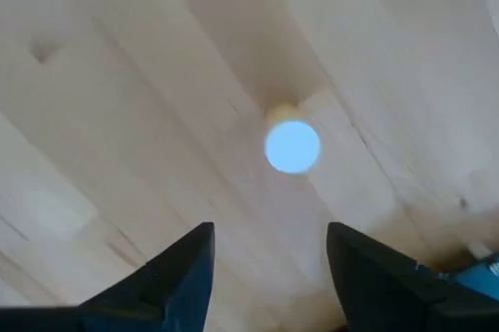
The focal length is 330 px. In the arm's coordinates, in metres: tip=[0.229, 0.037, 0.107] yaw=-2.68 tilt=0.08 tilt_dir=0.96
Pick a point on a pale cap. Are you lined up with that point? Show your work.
Pale cap: at (292, 146)
Spot straight below the gripper: (274, 172)
Error right in the image ≈ 0.008 m
Error up in the image ≈ 0.013 m
Image right, in the arm's axes = (cos(yaw), sin(yaw)) = (cos(-2.68), sin(-2.68)) = (-0.895, -0.445)
Image up, in the arm's axes = (-sin(yaw), cos(yaw)) = (0.445, -0.895)
Move = error right · image right + error up · image up = 0.008 · (-0.895, -0.445) + 0.013 · (0.445, -0.895) = (-0.001, -0.015) m
Goal = tip + move = (0.229, 0.037) + (-0.001, -0.015) = (0.228, 0.022) m
Distance to move = √((-0.001)² + (-0.015)²) = 0.015 m
Lined up (within 0.02 m)? 0.015 < 0.02, so yes
